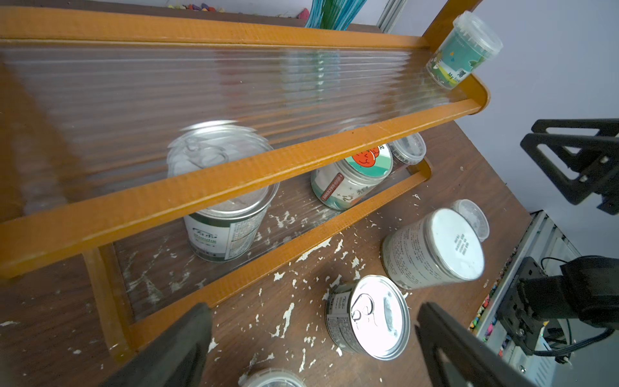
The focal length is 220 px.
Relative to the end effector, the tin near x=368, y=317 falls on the right.
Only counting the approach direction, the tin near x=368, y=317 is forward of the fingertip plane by 3.2 in.
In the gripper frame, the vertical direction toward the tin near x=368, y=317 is down.
